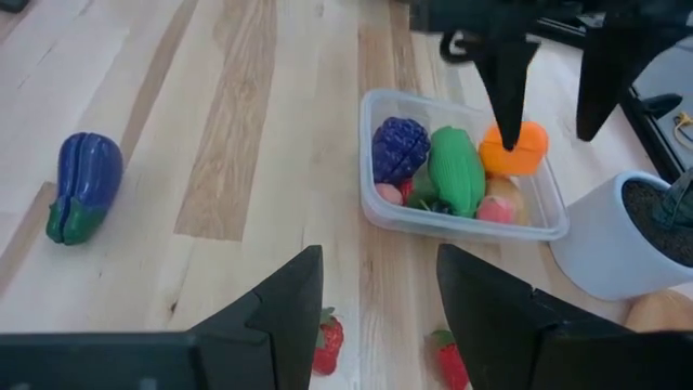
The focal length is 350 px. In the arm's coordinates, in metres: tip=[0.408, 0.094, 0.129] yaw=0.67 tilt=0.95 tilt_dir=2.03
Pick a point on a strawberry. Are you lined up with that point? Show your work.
Strawberry: at (330, 332)
Where the gripper would land if it went straight down: (300, 338)
Offset right in the picture ≈ 0.012 m
Offset up in the picture ≈ -0.001 m
Picture right, in the arm's axes = (cos(yaw), sin(yaw)) = (cos(0.67), sin(0.67)) = (0.784, 0.621)
Picture up, in the arm's axes = (-sin(yaw), cos(yaw)) = (-0.621, 0.784)
Move = offset right × picture right + offset up × picture up = 0.012 × (0.784, 0.621) + (-0.001) × (-0.621, 0.784) = (0.010, 0.007) m
Goal = tip + move = (0.408, 0.094) + (0.010, 0.007) = (0.418, 0.101) m
Length of the move = √(0.010² + 0.007²) = 0.012 m
Lined up (within 0.02 m)? 0.012 < 0.02, so yes
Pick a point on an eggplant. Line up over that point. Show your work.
Eggplant: at (90, 158)
Where the gripper would land if it went straight down: (300, 338)
Offset right in the picture ≈ -0.145 m
Offset up in the picture ≈ 0.092 m
Picture right, in the arm's axes = (cos(yaw), sin(yaw)) = (cos(0.67), sin(0.67)) = (0.784, 0.621)
Picture up, in the arm's axes = (-sin(yaw), cos(yaw)) = (-0.621, 0.784)
Move = offset right × picture right + offset up × picture up = -0.145 × (0.784, 0.621) + 0.092 × (-0.621, 0.784) = (-0.171, -0.018) m
Goal = tip + move = (0.408, 0.094) + (-0.171, -0.018) = (0.237, 0.076) m
Length of the move = √((-0.171)² + (-0.018)²) = 0.172 m
Lined up before moving (within 0.02 m)? 0.172 ≥ 0.02, so no
